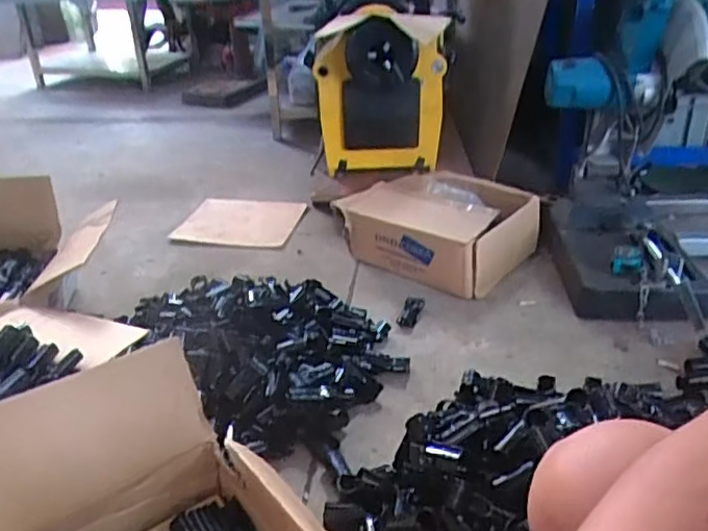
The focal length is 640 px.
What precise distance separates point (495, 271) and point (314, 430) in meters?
0.582

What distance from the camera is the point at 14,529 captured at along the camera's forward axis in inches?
27.06

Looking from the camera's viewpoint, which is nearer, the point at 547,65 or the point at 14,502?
the point at 14,502

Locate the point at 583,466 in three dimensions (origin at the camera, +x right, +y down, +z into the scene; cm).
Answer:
(15.1, 13.3, 42.2)

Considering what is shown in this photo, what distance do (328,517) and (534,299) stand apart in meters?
0.691

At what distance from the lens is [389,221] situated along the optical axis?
139.5 centimetres

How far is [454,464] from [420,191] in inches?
33.13

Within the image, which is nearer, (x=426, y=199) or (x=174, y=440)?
(x=174, y=440)

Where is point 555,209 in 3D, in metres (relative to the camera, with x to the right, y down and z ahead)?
(0.489, -0.135, 1.556)

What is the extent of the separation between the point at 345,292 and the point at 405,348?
37.1 centimetres

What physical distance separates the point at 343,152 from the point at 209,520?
1349 millimetres

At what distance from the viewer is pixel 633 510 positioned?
0.289 m

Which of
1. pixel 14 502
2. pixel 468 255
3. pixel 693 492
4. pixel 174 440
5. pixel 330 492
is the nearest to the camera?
pixel 693 492

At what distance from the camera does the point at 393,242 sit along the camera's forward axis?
4.658 ft

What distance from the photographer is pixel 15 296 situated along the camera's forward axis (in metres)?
1.227

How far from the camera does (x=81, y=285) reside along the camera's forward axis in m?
1.502

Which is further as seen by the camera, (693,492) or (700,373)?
(700,373)

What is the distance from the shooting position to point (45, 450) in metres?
0.703

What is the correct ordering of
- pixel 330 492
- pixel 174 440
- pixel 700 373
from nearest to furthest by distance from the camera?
pixel 174 440 < pixel 330 492 < pixel 700 373

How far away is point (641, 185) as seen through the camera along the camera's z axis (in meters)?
1.769

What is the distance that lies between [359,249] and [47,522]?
3.096 ft

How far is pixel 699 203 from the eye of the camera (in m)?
1.739

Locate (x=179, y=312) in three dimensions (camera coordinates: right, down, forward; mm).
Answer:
(-328, 89, 1203)
